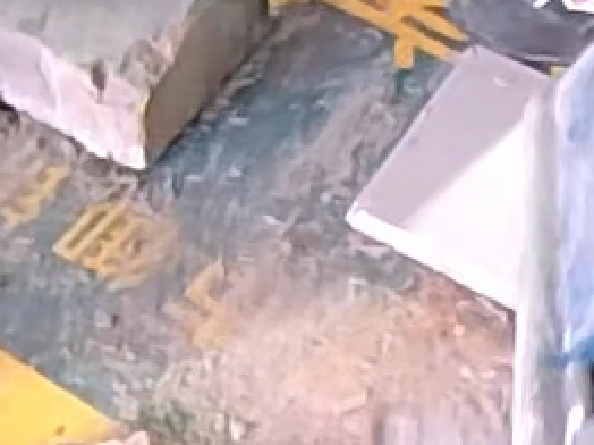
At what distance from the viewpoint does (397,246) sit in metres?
0.466

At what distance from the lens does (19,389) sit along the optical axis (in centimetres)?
43.0

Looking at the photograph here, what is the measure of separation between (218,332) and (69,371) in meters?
0.051

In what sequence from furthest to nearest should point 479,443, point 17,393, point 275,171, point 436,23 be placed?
point 436,23
point 275,171
point 17,393
point 479,443

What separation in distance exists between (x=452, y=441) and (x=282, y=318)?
0.358 feet

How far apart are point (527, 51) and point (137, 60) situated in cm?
15.5

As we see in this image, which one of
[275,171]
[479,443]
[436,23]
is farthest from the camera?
[436,23]

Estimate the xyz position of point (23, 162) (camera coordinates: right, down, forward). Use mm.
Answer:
(-100, -22, 486)

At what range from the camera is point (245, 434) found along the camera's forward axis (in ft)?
1.399

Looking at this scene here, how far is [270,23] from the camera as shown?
525mm

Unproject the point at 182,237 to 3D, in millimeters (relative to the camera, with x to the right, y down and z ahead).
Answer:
(-40, 5, 470)

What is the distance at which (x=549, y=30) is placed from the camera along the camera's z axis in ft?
1.643

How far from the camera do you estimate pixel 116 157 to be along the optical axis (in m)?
0.483

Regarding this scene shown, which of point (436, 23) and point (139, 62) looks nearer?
point (139, 62)

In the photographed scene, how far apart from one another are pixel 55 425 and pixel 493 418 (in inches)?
5.48

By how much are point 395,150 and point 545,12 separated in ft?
0.255

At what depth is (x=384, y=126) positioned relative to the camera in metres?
0.506

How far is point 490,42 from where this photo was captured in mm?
516

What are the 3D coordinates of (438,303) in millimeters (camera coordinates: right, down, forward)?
(49, 27, 459)

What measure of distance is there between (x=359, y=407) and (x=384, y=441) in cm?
7.5

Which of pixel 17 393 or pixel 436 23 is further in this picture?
pixel 436 23

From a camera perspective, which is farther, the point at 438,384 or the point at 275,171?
the point at 275,171

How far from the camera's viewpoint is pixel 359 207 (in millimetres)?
470
